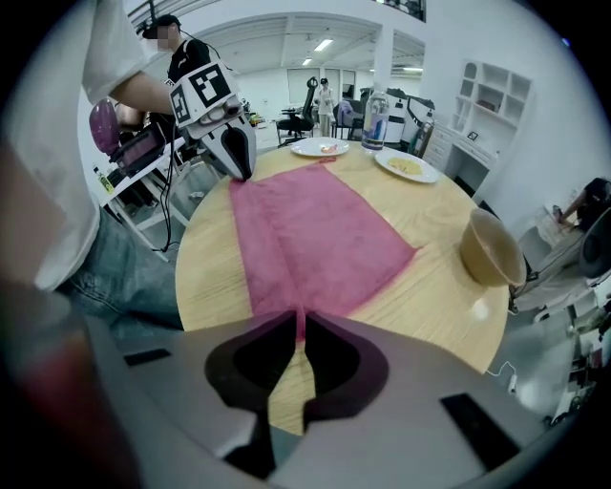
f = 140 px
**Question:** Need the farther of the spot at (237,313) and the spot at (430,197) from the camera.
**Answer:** the spot at (430,197)

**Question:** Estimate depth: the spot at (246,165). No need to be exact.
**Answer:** approx. 24 cm

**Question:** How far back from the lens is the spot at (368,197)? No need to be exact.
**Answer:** approx. 22 cm

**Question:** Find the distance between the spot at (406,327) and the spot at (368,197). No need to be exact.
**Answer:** approx. 19 cm

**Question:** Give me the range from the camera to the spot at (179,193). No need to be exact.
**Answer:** approx. 176 cm

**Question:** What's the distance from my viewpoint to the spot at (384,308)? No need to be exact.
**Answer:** approx. 12 cm

